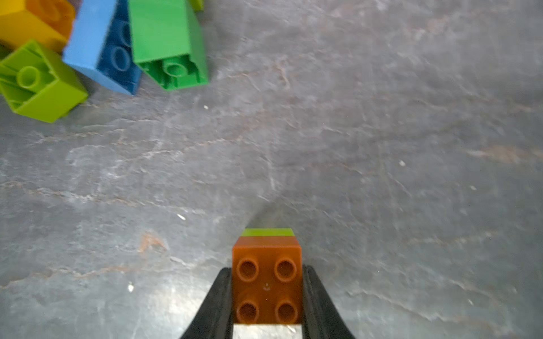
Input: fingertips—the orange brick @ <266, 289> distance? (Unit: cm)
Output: 1.5 cm
